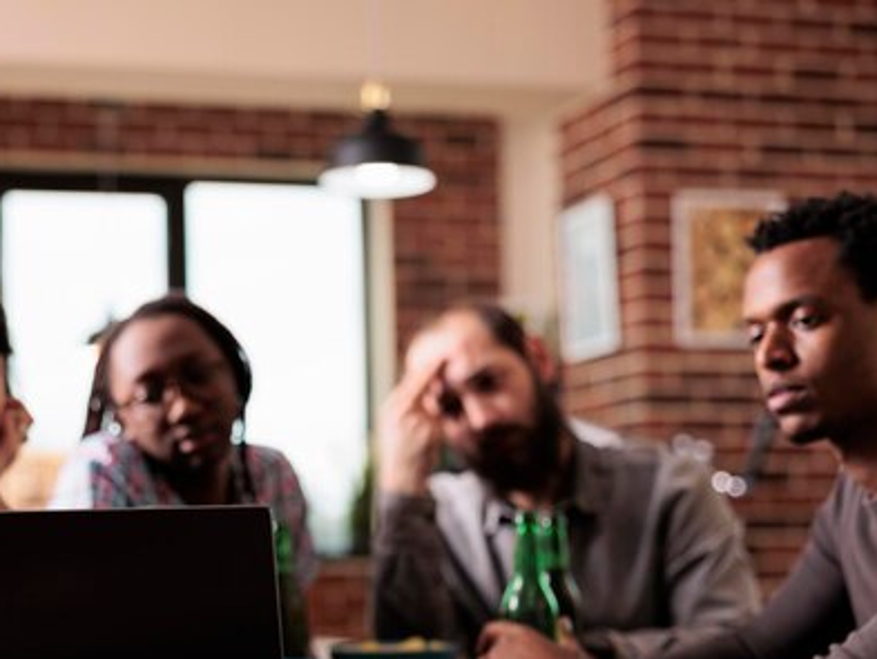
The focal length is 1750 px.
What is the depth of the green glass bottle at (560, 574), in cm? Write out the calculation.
Edge pixels: (550, 512), (571, 638)
Real size ~ 15.0 cm
Size in pixels = sqrt((571 - 550)**2 + (638 - 512)**2) = 128 px
Depth = focal length * real size / size in pixels = 1750 * 15.0 / 128 = 205.1 cm
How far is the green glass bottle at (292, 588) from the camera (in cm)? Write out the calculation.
Edge pixels: (286, 526), (297, 658)
Real size ~ 16.1 cm
Size in pixels = sqrt((297 - 286)**2 + (658 - 526)**2) = 132 px
Depth = focal length * real size / size in pixels = 1750 * 16.1 / 132 = 213.4 cm
